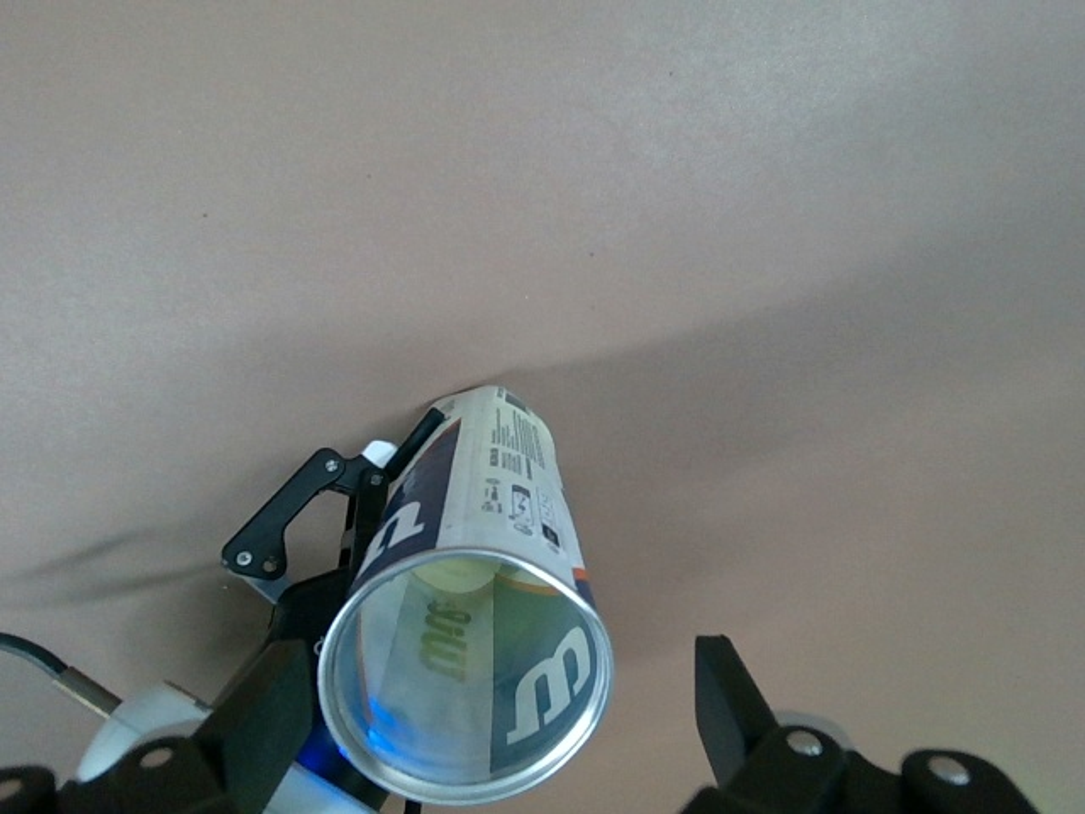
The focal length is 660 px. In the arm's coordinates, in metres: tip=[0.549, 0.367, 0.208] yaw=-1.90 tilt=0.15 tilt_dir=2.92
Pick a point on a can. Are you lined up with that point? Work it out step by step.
Can: at (465, 674)
Spot straight below the gripper: (516, 419)
Offset right in the picture ≈ -0.016 m
Offset up in the picture ≈ -0.041 m
Picture right, in the arm's axes = (cos(yaw), sin(yaw)) = (cos(-1.90), sin(-1.90)) = (-0.323, -0.946)
Picture up, in the arm's axes = (-sin(yaw), cos(yaw)) = (0.946, -0.323)
Move = offset right · picture right + offset up · picture up = -0.016 · (-0.323, -0.946) + (-0.041) · (0.946, -0.323) = (-0.034, 0.028) m
New position = tip + move = (0.549, 0.367) + (-0.034, 0.028) = (0.515, 0.395) m
Distance to move = √((-0.034)² + 0.028²) = 0.044 m
Lined up (within 0.02 m)? 0.044 ≥ 0.02, so no
